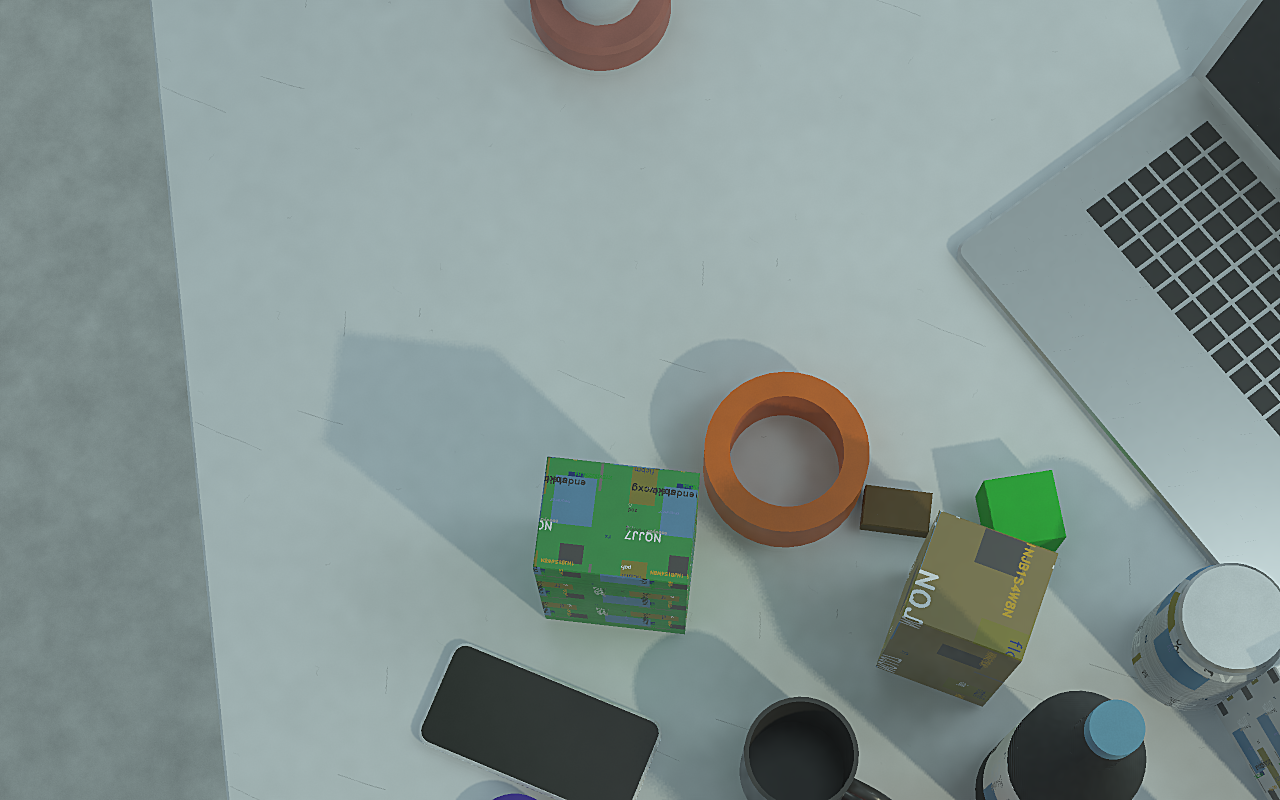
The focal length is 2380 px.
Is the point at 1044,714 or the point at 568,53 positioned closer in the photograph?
the point at 1044,714

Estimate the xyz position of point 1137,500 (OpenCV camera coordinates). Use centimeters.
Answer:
(33.8, 6.8, 161.5)

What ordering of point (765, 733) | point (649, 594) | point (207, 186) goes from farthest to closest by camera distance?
point (207, 186) > point (765, 733) > point (649, 594)

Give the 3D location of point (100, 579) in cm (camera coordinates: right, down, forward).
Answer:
(-57.8, 19.2, 254.5)

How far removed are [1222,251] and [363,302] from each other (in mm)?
599

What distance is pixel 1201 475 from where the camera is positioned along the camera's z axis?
1607mm

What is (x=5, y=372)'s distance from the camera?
2.610 m

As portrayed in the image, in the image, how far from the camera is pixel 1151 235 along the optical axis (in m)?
1.653

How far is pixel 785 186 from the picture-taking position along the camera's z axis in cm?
167.9

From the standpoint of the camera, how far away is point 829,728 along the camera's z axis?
1.543 metres

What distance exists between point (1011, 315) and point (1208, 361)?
13.8cm

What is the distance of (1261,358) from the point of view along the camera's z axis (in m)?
1.628

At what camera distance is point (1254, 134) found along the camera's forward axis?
166.8 centimetres

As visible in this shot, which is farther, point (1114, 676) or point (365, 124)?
point (365, 124)

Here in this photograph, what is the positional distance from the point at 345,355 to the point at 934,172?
43.4cm

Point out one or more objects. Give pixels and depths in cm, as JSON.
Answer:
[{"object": "box", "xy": [616, 544], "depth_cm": 143.9}, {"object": "phone", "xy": [537, 729], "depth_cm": 156.7}]

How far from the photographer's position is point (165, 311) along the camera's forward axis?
2.628 meters

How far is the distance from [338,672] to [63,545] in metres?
1.056
